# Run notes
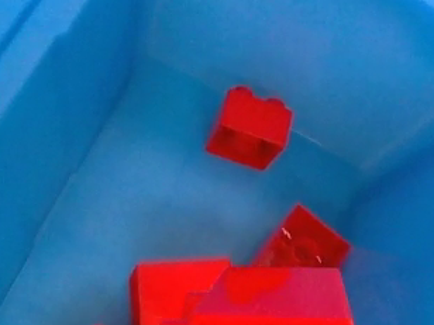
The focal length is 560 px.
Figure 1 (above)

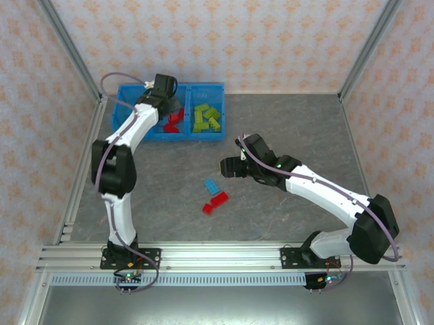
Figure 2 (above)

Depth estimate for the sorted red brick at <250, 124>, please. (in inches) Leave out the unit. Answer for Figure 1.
9.7

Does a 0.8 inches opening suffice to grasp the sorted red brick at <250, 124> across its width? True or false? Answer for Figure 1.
false

